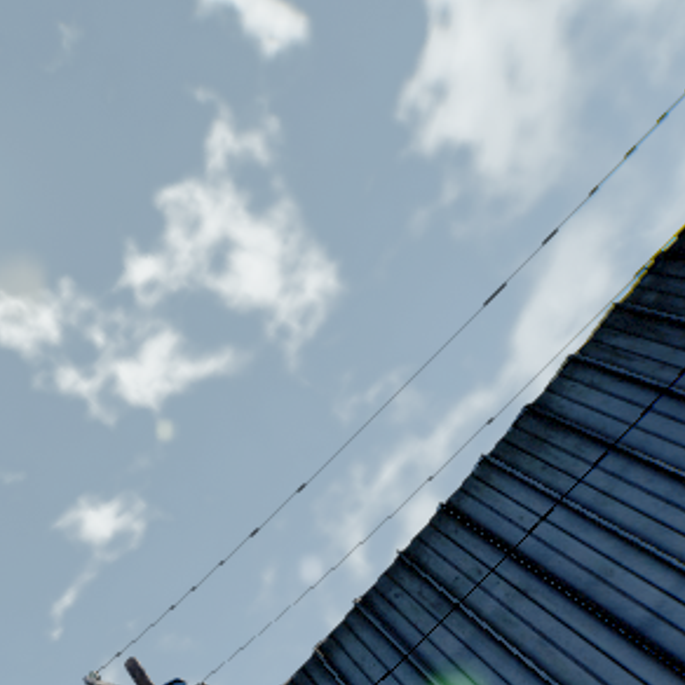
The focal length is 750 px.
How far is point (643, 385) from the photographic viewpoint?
16190mm

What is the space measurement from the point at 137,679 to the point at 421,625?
7413 millimetres

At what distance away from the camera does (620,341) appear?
56.7ft

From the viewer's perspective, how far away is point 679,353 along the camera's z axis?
53.3 feet

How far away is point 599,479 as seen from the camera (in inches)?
602

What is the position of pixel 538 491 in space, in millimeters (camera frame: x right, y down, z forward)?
(3951, 3154, 15872)

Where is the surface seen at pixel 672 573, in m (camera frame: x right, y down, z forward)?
(5.56, 4.03, 13.27)

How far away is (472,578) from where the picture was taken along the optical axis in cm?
1532

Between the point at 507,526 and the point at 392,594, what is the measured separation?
9.35 feet

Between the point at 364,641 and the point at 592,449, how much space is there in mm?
6127

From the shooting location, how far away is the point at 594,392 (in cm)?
1676

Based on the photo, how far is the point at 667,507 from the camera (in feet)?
46.4

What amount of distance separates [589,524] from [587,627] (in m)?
2.09

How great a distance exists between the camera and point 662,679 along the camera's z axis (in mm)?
12158

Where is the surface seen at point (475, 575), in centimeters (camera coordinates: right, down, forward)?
(269, 483, 1533)

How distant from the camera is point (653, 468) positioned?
14.8m
